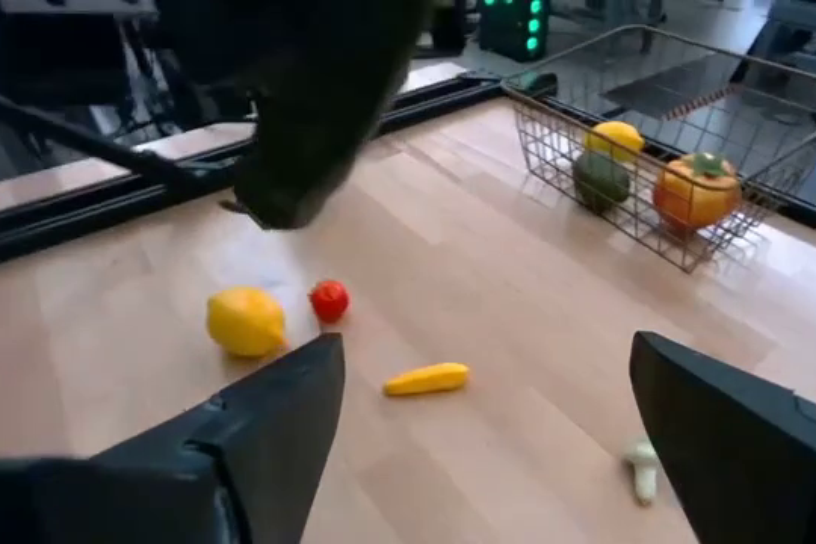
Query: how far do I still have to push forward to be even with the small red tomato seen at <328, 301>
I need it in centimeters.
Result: 29.4
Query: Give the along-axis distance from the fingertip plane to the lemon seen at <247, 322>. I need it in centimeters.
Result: 25.1
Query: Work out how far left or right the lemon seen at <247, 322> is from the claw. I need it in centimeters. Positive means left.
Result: +17.2
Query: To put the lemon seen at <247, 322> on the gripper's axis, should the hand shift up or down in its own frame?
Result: down
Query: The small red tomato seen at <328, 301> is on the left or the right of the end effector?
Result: left
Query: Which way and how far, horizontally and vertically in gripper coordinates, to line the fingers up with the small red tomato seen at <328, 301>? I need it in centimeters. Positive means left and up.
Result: (+11.7, -11.7)
